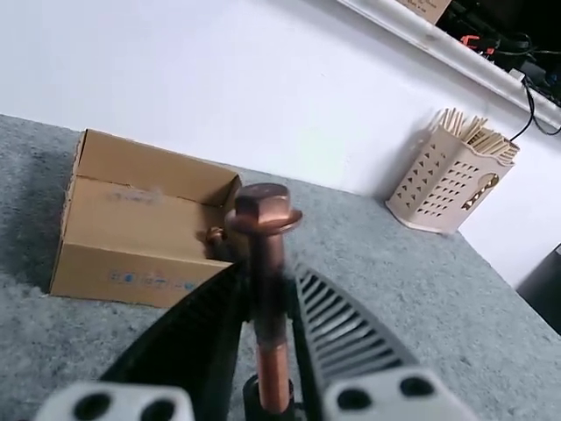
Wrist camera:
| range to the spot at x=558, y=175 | 78.5 centimeters. |
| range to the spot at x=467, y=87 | 60.9 centimeters. |
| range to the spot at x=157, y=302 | 29.0 centimeters. |
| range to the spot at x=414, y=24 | 48.9 centimeters. |
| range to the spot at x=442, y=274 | 55.4 centimeters. |
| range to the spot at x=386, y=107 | 57.9 centimeters. |
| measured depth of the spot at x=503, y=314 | 53.8 centimeters. |
